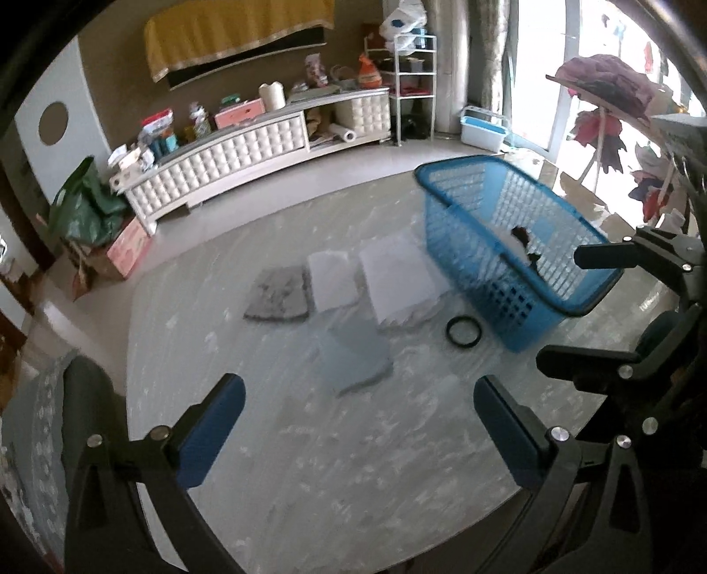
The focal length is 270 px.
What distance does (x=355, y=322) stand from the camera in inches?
13.24

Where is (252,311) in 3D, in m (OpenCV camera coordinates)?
(-0.141, 0.022, 0.350)

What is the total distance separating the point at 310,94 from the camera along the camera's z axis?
121.2 cm

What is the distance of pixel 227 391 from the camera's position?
89mm

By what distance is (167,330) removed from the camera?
1.154 ft

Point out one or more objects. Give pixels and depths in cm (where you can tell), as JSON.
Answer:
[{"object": "blue plastic mesh basket", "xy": [512, 247]}, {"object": "black ring", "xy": [463, 331]}, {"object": "pale marbled table", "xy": [353, 463], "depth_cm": 23.6}]

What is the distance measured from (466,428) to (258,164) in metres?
1.58

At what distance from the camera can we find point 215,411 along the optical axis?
78mm

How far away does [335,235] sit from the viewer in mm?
442

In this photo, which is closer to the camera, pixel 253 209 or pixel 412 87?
pixel 253 209

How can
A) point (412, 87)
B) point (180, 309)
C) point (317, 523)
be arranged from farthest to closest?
1. point (412, 87)
2. point (180, 309)
3. point (317, 523)

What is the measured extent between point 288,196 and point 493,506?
1432 mm

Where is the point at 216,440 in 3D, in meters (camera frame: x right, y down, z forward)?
(-0.049, 0.050, 0.075)

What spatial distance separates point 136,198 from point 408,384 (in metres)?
1.64

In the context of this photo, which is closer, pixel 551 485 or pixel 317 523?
pixel 551 485

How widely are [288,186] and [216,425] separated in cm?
148.4

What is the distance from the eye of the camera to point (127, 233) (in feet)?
3.43

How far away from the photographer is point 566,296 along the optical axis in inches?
12.26
